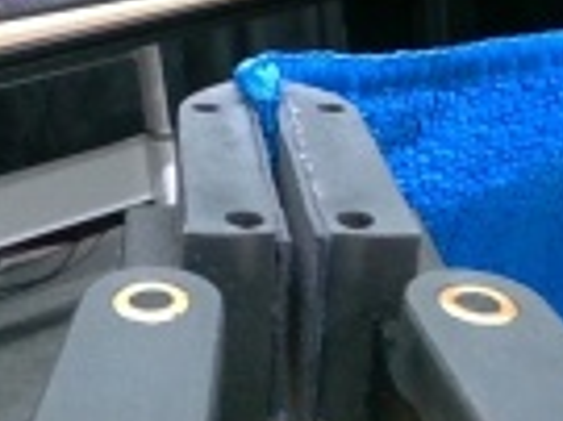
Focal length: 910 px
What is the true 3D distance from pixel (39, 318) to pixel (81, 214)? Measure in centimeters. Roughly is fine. 28 cm
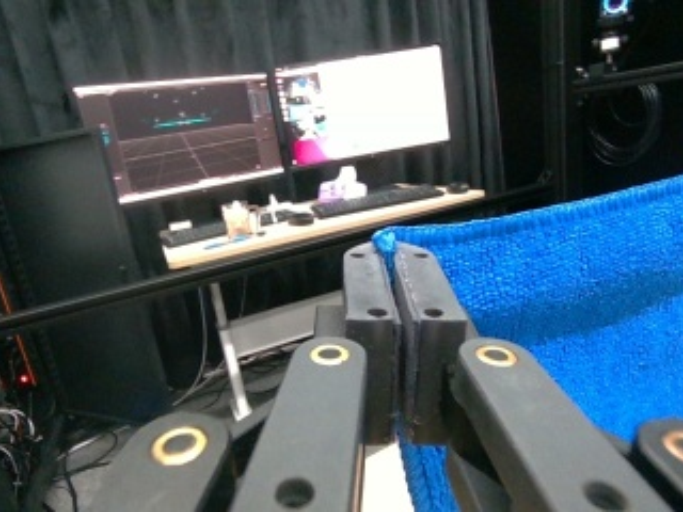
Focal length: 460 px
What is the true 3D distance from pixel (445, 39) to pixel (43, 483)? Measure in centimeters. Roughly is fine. 244 cm
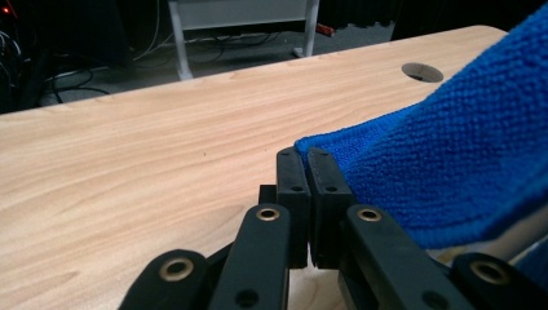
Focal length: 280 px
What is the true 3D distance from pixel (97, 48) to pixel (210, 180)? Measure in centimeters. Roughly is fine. 141 cm
